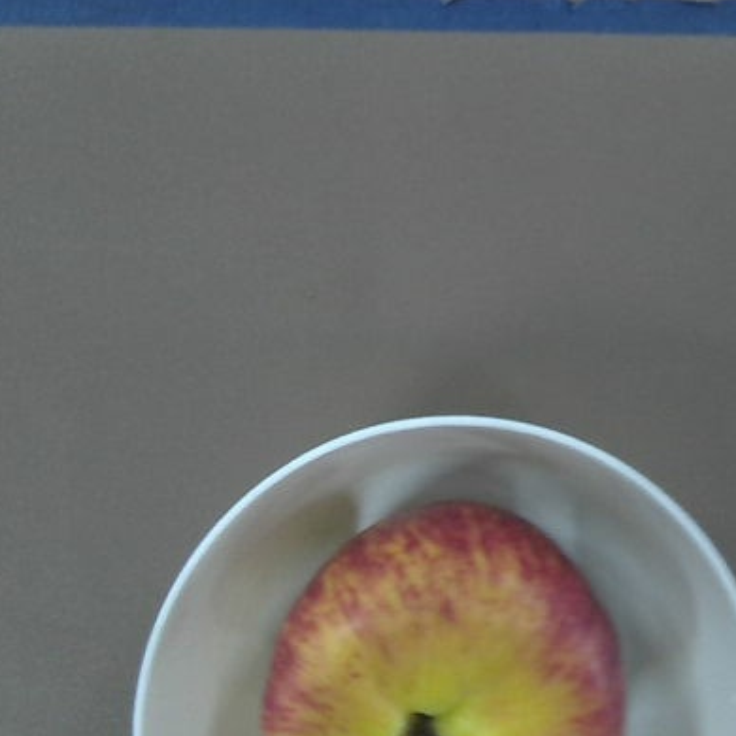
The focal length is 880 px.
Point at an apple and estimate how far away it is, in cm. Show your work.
Position in the image: (451, 633)
Edges: (282, 626), (612, 626)
Apparent size = 612 − 282 = 330 px
Real size ≈ 7.0 cm
Depth = focal length × real size / apparent size = 880 × 7.0 / 330 = 18.7 cm
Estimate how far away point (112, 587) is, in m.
0.21
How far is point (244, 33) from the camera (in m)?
0.22
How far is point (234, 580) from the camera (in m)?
0.19
